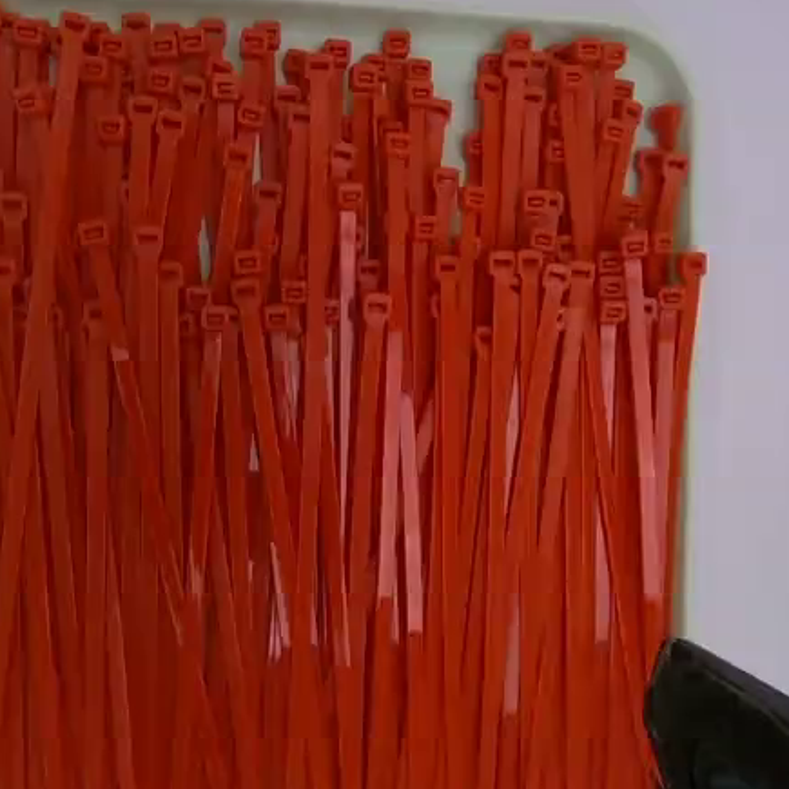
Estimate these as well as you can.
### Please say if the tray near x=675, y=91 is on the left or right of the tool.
right

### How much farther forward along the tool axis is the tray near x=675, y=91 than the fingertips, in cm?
21.6

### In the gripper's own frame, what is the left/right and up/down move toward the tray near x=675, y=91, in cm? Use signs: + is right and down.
13.9, -7.0

